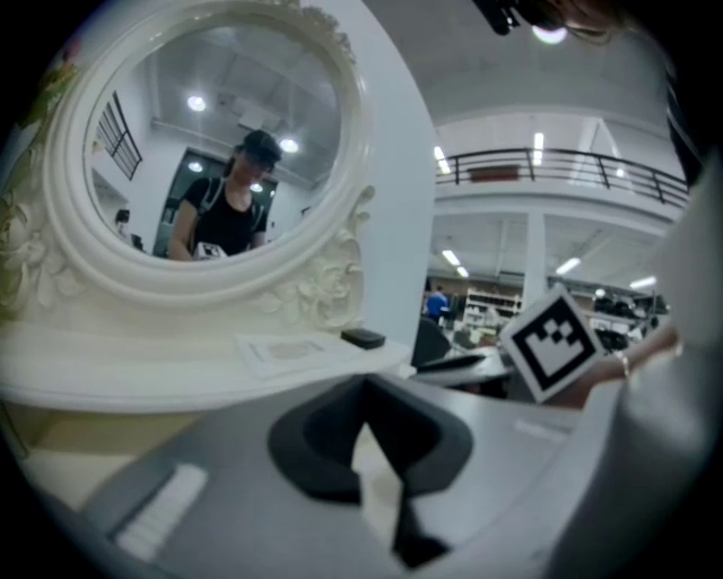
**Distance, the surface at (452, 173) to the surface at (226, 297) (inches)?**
139.8 in

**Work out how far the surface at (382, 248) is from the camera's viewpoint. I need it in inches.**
18.4 in

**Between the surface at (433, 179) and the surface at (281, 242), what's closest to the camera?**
The surface at (281, 242)

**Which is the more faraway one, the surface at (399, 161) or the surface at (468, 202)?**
The surface at (468, 202)

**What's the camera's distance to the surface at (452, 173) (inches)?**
97.5 in

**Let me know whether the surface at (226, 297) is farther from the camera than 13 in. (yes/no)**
No

